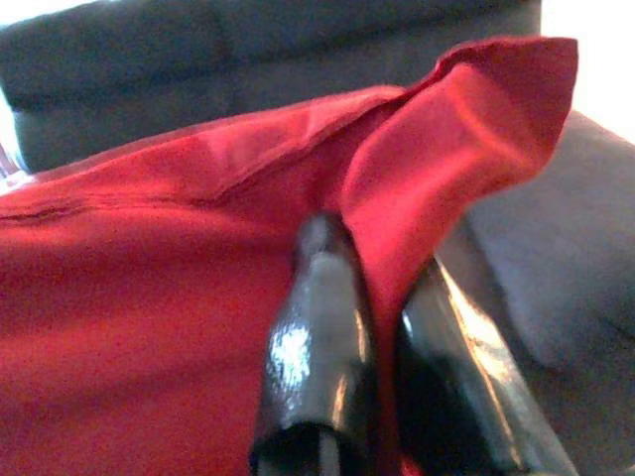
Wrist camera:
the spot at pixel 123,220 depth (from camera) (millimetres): 94
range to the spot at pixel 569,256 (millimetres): 415
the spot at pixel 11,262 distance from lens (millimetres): 90
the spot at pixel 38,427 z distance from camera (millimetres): 78
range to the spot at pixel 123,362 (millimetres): 85
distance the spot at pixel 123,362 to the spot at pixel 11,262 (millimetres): 35
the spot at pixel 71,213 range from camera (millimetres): 95
